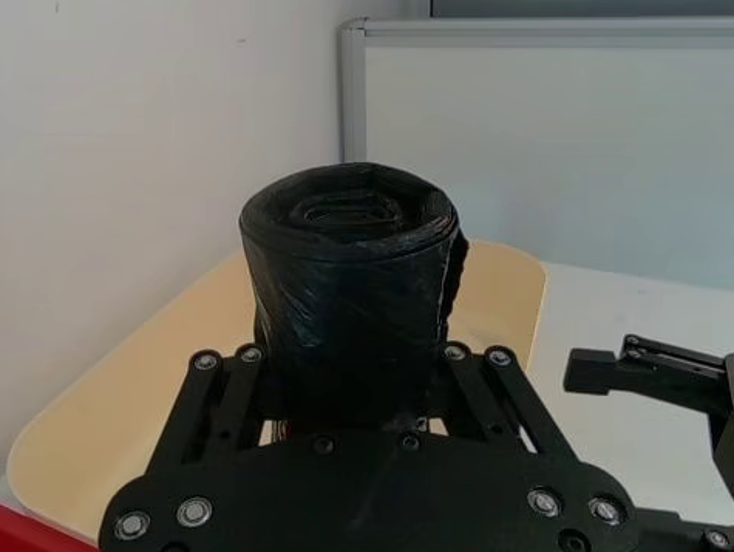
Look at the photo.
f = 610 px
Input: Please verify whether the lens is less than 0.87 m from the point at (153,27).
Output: yes
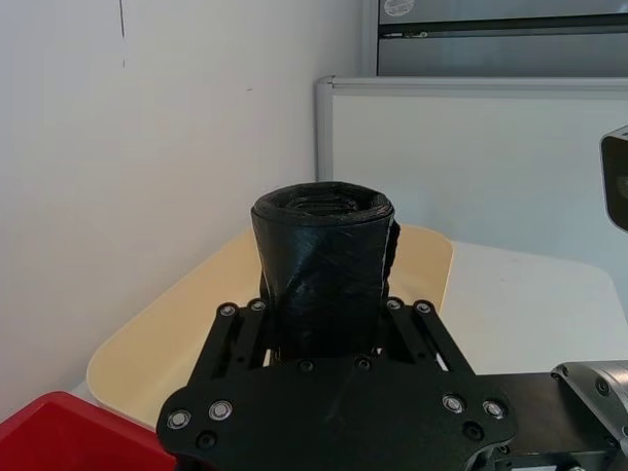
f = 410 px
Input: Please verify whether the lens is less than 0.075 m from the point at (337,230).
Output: no
